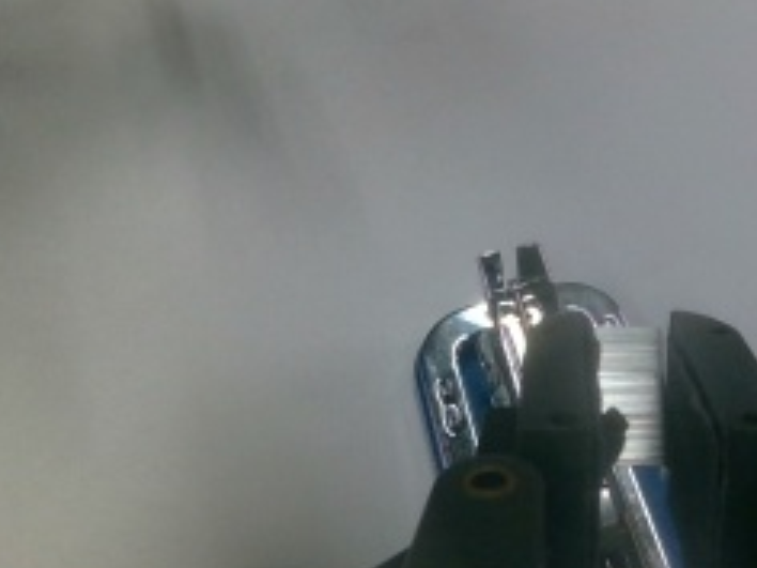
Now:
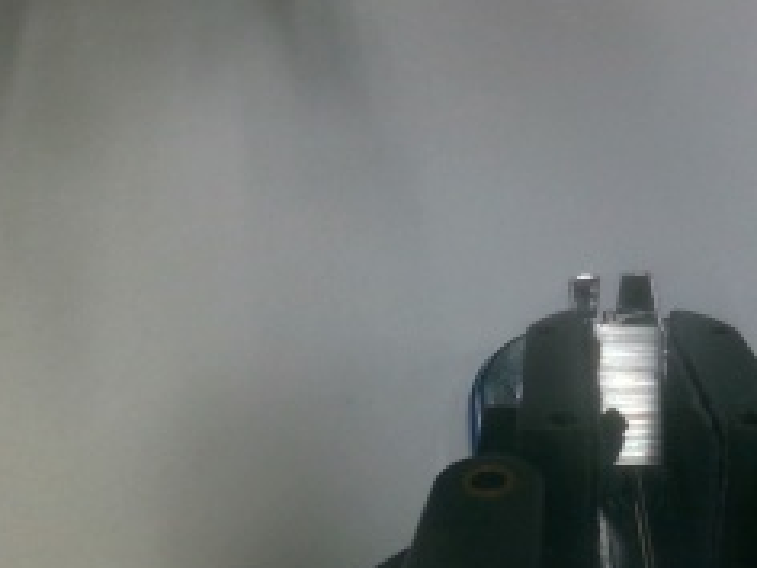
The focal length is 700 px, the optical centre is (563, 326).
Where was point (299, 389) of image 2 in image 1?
[269, 395]
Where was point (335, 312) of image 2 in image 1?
[288, 330]
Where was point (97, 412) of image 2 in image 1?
[93, 443]
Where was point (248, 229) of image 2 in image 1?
[198, 275]
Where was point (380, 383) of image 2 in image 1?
[337, 379]
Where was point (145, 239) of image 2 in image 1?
[107, 296]
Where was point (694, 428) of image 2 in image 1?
on the gripper
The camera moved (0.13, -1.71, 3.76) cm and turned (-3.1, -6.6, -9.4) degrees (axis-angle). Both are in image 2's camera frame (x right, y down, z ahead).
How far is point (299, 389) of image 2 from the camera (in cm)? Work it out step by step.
Same point in image 1: (269, 395)
Lens distortion: small
With the camera's turn undone = (269, 395) rotated by (3.1, 6.6, 9.4) degrees = (356, 315)
Disparity in y = 315 - 389 = -74 px
Pixels from centre = 315 - 326 = -11 px
Depth = (focal length * move down - pixels from centre * move ahead) / disparity = (700 * (-1.71) - (-11) * 3.76) / (-74) = (-1197 - (-41.36)) / (-74) = -1155.64 / (-74) = 15.6 cm
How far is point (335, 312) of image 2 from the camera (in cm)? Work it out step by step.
Same point in image 1: (288, 330)
Lens distortion: small
With the camera's turn undone = (288, 330) rotated by (3.1, 6.6, 9.4) degrees = (382, 256)
Disparity in y = 256 - 312 = -56 px
Pixels from centre = 256 - 326 = -70 px
Depth = (focal length * move down - pixels from centre * move ahead) / disparity = (700 * (-1.71) - (-70) * 3.76) / (-56) = (-1197 - (-263.2)) / (-56) = -933.8 / (-56) = 16.7 cm
